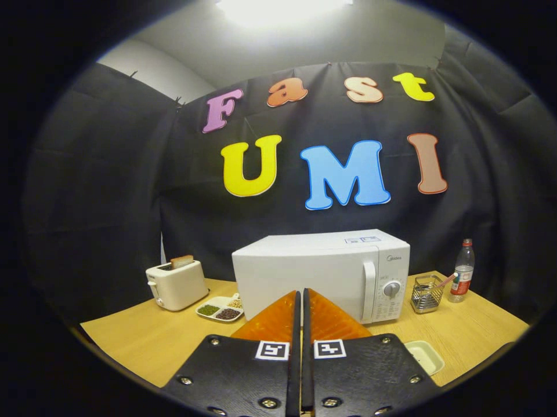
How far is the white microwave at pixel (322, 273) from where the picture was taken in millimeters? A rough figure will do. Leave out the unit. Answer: 362
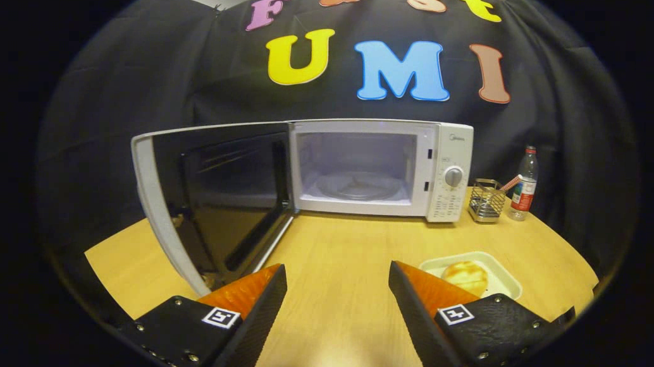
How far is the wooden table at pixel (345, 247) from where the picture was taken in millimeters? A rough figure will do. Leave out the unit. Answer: 355
